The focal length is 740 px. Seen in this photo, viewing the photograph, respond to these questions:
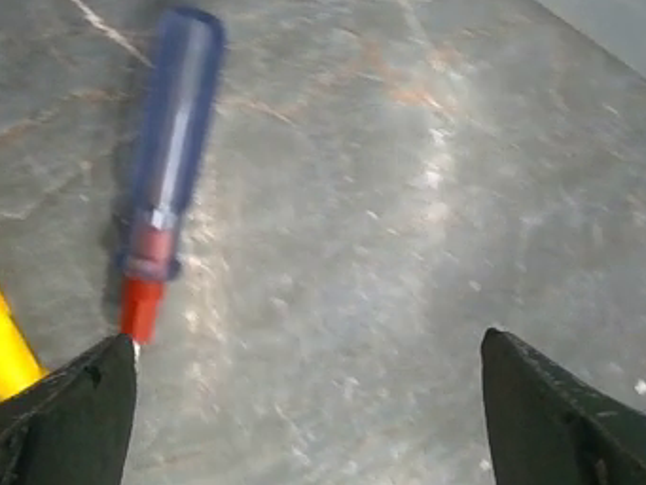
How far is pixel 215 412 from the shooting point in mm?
276

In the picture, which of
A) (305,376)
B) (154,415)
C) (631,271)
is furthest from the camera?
(631,271)

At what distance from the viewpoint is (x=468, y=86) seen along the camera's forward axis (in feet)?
0.904

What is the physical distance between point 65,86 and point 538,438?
0.553ft

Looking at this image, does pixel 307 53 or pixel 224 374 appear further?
pixel 224 374

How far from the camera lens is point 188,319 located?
0.847 feet

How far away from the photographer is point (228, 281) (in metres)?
0.260

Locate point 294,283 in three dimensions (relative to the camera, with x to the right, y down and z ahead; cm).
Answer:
(-1.0, 1.5, 27.2)

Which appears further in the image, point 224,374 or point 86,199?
point 224,374

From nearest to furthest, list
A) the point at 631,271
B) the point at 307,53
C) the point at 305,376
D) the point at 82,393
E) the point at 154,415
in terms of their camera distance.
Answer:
the point at 82,393 < the point at 307,53 < the point at 154,415 < the point at 305,376 < the point at 631,271

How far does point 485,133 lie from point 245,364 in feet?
0.416

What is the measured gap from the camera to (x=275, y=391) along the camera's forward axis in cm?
28.4

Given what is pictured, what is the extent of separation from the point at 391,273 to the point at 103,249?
110 mm

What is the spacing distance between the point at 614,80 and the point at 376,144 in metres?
0.112

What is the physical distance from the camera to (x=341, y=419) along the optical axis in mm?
303

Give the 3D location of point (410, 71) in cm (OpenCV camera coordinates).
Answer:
(3.1, -6.0, 26.4)

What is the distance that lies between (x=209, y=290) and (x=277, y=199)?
4.0 centimetres

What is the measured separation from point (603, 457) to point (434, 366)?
22.9cm

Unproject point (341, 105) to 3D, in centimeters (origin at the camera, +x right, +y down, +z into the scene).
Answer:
(0.6, -4.7, 25.6)

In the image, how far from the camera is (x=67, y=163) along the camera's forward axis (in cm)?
22.4

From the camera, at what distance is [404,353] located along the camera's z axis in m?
0.305

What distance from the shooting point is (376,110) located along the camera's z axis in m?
0.263

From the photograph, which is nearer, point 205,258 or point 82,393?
point 82,393
